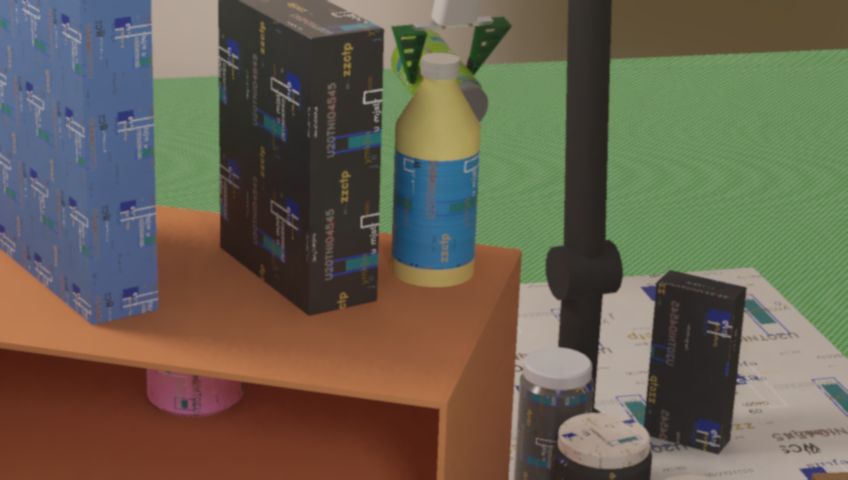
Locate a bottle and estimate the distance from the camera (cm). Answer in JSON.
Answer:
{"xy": [435, 180], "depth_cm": 147.7}

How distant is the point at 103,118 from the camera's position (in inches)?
53.91

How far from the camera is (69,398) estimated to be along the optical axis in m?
1.610

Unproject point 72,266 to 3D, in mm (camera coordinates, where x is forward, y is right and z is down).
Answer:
(1432, -268, 20)

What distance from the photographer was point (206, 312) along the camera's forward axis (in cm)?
145.3

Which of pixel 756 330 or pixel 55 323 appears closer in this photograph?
pixel 55 323

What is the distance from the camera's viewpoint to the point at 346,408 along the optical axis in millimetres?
1610

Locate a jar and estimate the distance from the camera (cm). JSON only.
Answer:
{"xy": [548, 406], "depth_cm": 171.0}

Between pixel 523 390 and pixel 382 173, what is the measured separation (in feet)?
11.478

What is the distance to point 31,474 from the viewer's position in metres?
1.488

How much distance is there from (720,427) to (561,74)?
433.9 centimetres

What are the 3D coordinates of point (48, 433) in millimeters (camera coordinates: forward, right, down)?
(1551, -310, 160)

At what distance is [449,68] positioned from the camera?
1464mm

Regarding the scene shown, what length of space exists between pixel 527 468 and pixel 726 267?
299.6 cm

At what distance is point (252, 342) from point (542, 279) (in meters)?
3.178

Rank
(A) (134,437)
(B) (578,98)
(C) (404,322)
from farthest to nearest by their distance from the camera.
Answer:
(B) (578,98)
(A) (134,437)
(C) (404,322)

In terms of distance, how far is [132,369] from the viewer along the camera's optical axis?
5.462 ft

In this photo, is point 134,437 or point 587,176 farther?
point 587,176

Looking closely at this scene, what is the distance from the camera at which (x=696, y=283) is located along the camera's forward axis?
182.0 centimetres
